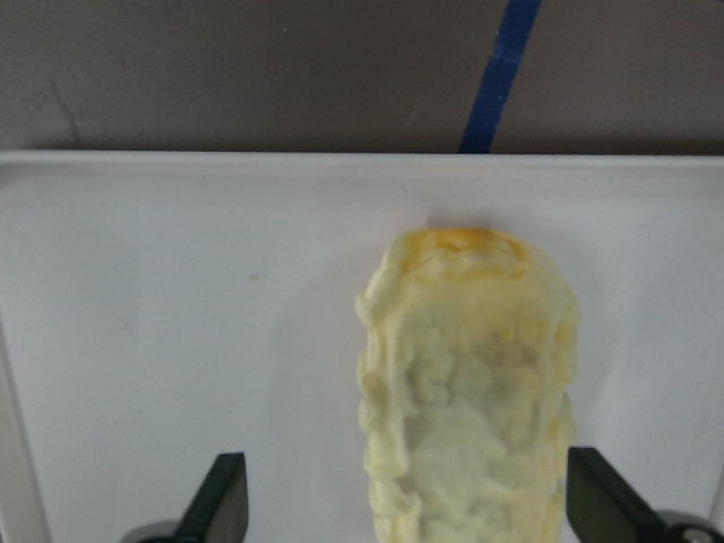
Operator: Check: pixel (x=579, y=404) nearer than 30 centimetres to camera?
Robot: yes
Operator: Depth reading at pixel (x=560, y=255)? A rough figure will do. Don't use digits.
Robot: eighteen centimetres
Operator: Give me the range from the camera to pixel (x=82, y=308). A rough figure will do. Don't use digits.
Robot: eighteen centimetres
